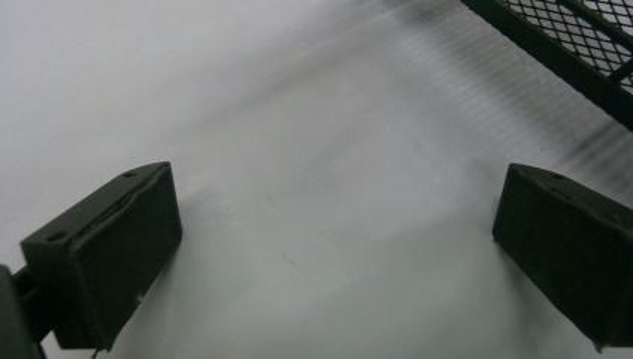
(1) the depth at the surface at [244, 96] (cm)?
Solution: 14.3
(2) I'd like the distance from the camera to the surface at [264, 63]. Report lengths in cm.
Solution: 15.0
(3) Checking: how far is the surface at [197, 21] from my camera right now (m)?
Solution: 0.160
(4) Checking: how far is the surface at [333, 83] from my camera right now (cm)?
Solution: 14.6
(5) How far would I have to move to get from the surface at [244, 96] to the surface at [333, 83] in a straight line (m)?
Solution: 0.040
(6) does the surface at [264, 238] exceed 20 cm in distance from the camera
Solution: No
